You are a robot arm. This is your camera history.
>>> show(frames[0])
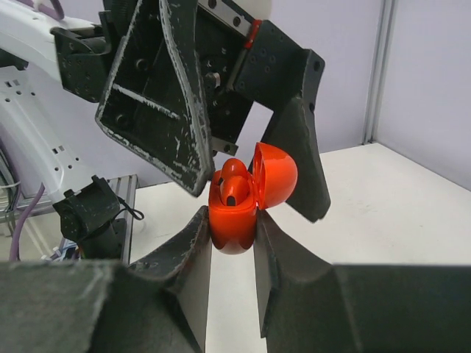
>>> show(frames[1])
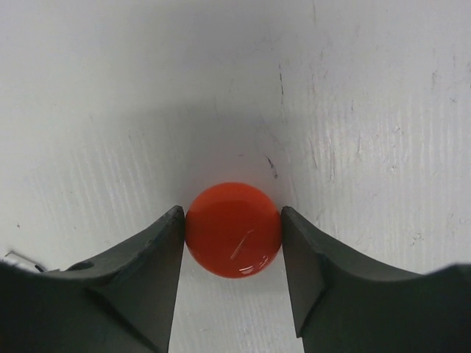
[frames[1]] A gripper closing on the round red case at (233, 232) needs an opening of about 45 millimetres.
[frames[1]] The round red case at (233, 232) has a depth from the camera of 132 millimetres.
